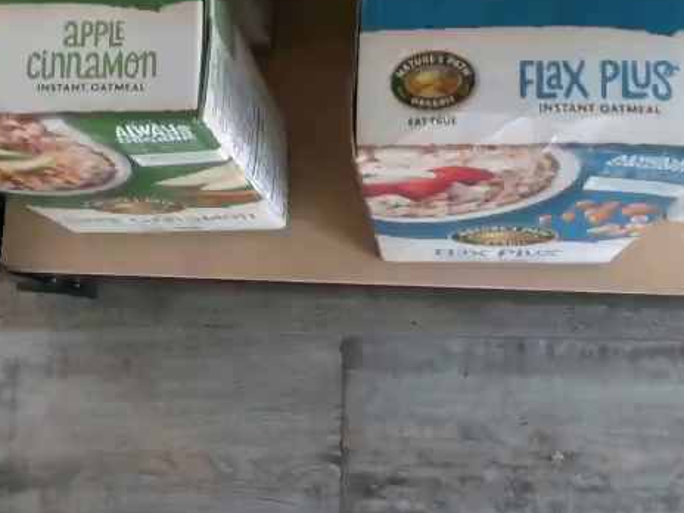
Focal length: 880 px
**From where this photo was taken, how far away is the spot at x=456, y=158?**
313 millimeters

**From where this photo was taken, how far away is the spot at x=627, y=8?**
308 millimeters

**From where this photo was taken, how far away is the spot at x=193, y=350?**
595 millimeters

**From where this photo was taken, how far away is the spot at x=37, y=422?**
600 millimeters

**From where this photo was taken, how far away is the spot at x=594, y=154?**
306 millimeters

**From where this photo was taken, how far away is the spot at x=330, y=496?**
572 millimeters

